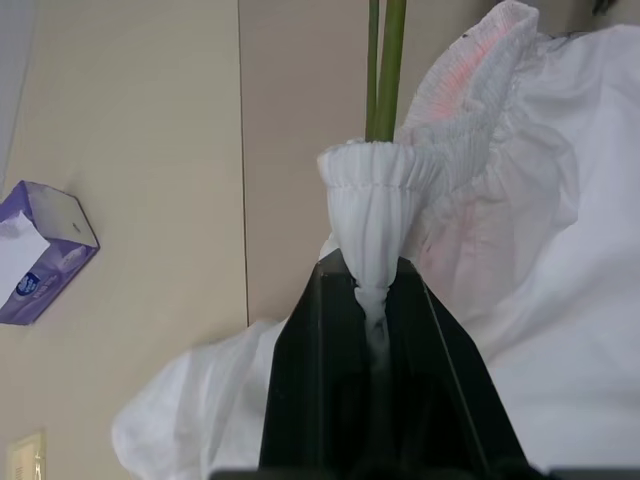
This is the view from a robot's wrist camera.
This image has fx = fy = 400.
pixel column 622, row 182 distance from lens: 203 mm.
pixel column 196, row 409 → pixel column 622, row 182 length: 295 mm.
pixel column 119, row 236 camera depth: 390 mm.
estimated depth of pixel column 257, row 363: 252 mm.
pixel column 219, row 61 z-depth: 398 mm.
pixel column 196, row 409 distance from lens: 275 mm.
